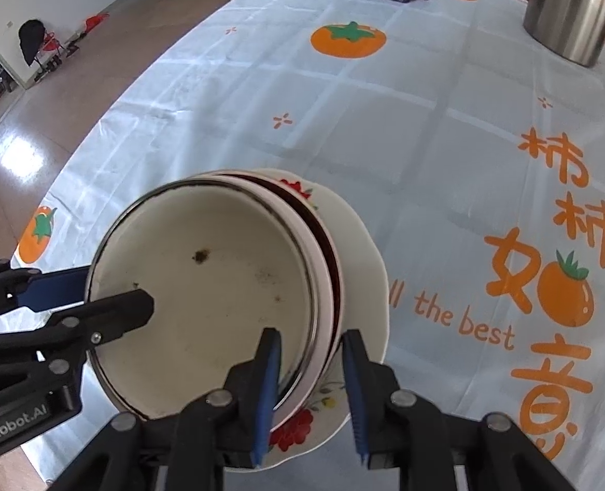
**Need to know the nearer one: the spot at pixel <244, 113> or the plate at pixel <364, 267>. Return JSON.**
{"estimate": "plate at pixel <364, 267>"}

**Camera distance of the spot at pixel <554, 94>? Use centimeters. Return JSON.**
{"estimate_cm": 24.1}

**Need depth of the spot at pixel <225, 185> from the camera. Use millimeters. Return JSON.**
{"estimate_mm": 132}

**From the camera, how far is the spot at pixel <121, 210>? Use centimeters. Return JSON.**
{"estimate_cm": 27.2}

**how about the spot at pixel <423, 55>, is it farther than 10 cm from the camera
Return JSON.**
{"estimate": true}

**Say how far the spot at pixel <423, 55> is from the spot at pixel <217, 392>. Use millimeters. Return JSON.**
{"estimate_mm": 364}

